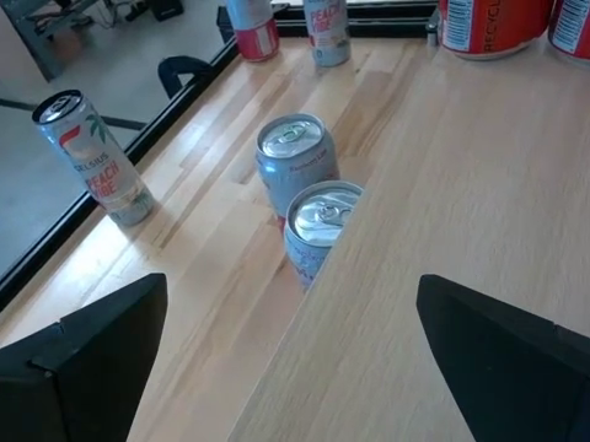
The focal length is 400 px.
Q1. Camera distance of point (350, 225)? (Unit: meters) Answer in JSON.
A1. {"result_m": 0.212}

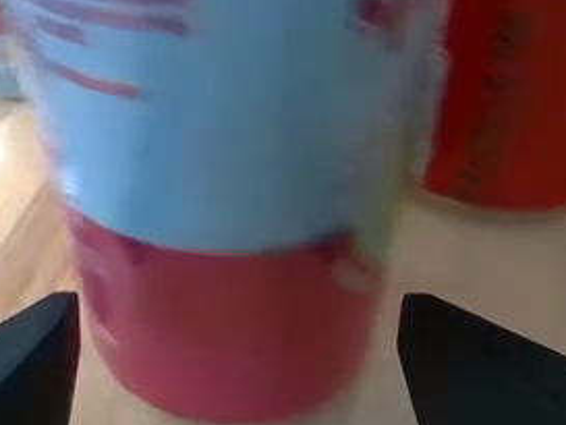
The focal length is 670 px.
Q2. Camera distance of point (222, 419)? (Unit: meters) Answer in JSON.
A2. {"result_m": 0.133}

